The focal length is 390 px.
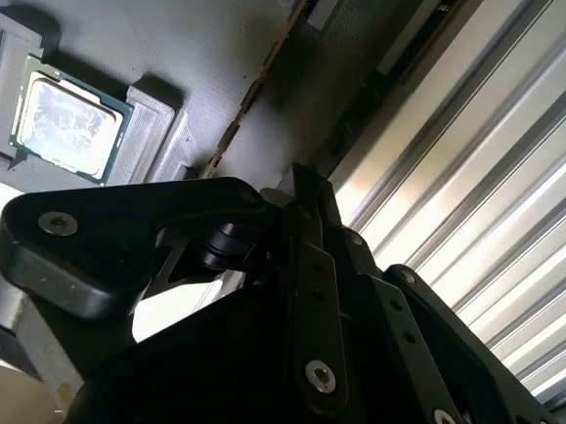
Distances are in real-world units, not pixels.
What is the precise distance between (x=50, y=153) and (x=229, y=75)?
2.88 inches

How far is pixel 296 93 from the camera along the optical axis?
0.474ft

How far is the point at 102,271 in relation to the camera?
70mm

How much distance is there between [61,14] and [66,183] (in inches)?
2.54

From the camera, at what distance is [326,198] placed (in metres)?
0.13

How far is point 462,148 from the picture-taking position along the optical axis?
164 mm

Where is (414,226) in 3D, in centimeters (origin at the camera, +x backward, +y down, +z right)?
(-18.5, 0.7, 6.4)

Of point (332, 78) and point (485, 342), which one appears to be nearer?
point (332, 78)

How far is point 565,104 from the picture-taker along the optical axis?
15.3 cm

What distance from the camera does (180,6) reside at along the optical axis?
129 mm

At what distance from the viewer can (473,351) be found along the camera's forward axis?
3.53 inches

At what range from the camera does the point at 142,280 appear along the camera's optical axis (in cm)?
7.3

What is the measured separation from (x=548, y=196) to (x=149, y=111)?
17.8cm

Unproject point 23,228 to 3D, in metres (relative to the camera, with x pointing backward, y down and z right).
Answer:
(-0.070, 0.003, -0.047)

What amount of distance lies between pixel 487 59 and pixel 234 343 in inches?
5.55

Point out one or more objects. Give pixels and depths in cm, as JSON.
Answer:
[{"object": "thin brownish strip", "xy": [255, 91], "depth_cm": 14.4}]

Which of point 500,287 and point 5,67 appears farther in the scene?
point 500,287

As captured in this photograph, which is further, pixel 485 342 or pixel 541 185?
pixel 485 342
